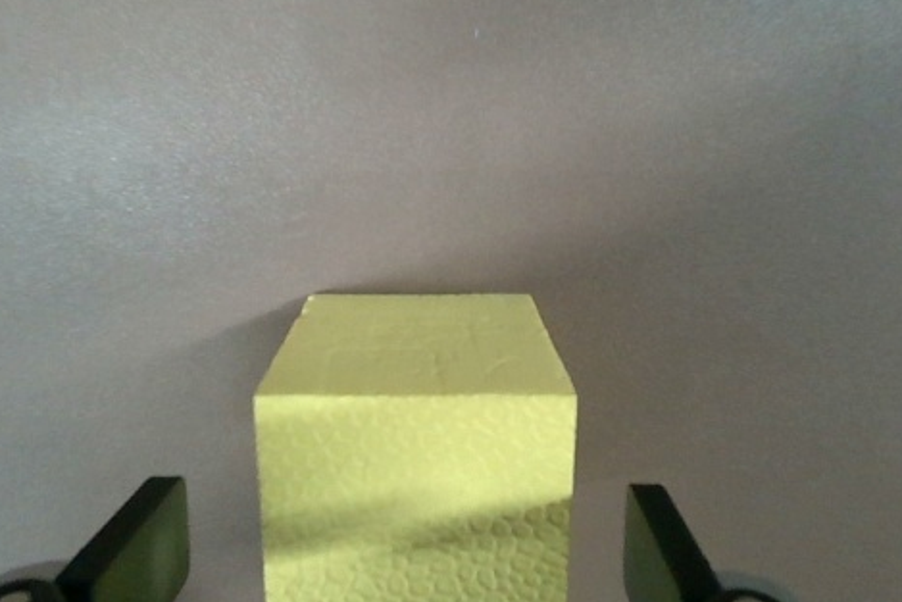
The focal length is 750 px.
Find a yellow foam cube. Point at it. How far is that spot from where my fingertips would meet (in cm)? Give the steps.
Where the fingertips would meet: pixel (407, 522), depth ≈ 16.4 cm
Yellow foam cube: pixel (416, 416), depth ≈ 14.0 cm
Forward = object depth − fingertip depth = 14.0 − 16.4 = -2.4 cm
Right of the fingertips ≈ 0.3 cm
Down from the fingertips ≈ -2.9 cm
Total distance = √(forward² + right² + down²) = √((-2.4)² + 0.3² + (-2.9)²) = 3.8 cm
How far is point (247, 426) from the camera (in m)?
0.209
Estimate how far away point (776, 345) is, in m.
0.206
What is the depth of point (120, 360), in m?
0.204
